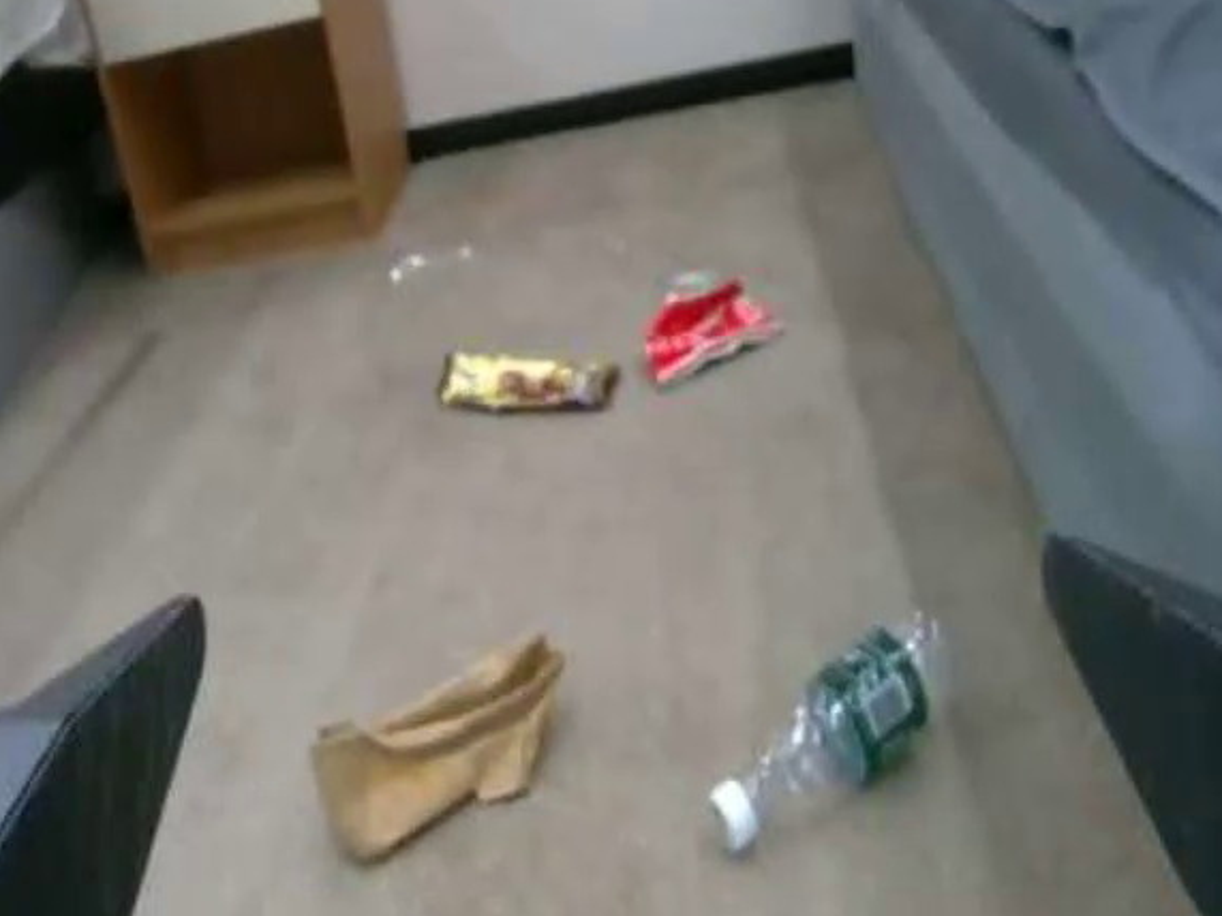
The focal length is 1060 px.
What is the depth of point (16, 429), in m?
1.421
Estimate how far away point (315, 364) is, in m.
1.389
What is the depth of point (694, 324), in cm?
119.5
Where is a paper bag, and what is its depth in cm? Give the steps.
Location: (441, 747)
Opposite edges: (323, 808), (555, 702)
Apparent size = √((555 − 323)² + (808 − 702)²) = 255 px
Physical size ≈ 17.2 cm
Distance = focal length × physical size ÷ apparent size = 1060 × 17.2 ÷ 255 = 71.5 cm
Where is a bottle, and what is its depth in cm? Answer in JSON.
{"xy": [839, 728], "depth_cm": 66.9}
